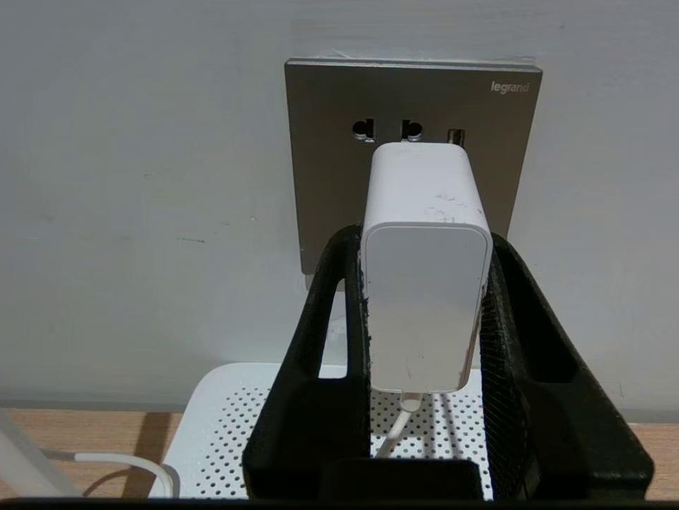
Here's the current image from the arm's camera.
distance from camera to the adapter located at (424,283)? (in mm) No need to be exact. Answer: About 108 millimetres.
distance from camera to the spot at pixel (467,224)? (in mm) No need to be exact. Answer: About 98 millimetres.
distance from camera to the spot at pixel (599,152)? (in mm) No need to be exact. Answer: About 167 millimetres.
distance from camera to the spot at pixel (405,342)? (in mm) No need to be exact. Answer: About 120 millimetres.
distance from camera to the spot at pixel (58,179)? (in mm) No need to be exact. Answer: About 195 millimetres.
